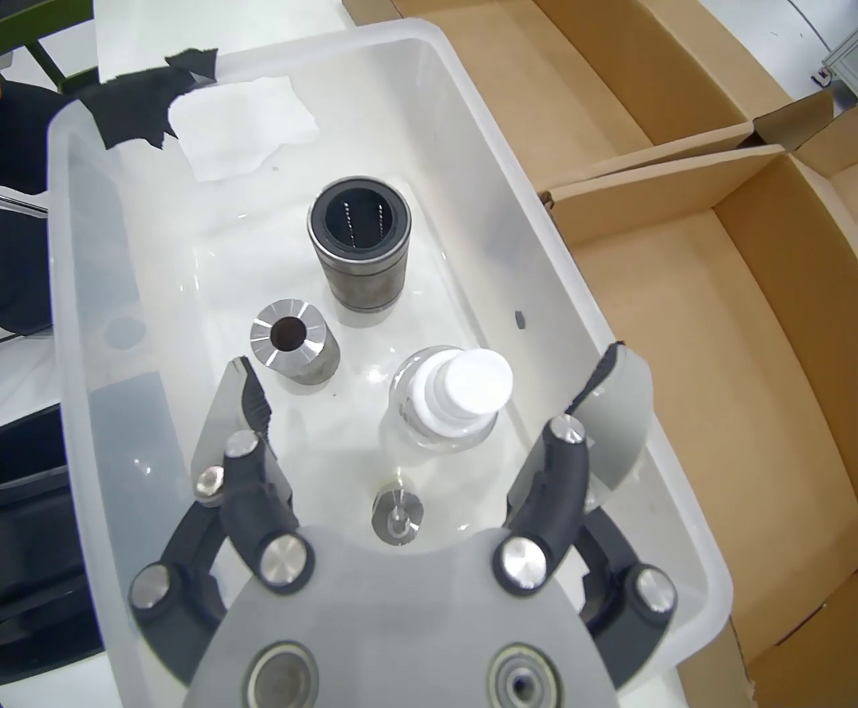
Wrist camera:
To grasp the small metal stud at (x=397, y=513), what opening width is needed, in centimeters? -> 2.5cm
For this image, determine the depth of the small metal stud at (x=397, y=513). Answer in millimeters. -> 149mm
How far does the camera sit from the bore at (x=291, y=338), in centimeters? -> 17.1cm
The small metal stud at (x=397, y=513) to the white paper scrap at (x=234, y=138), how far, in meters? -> 0.220m
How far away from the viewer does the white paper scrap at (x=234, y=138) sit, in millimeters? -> 179mm
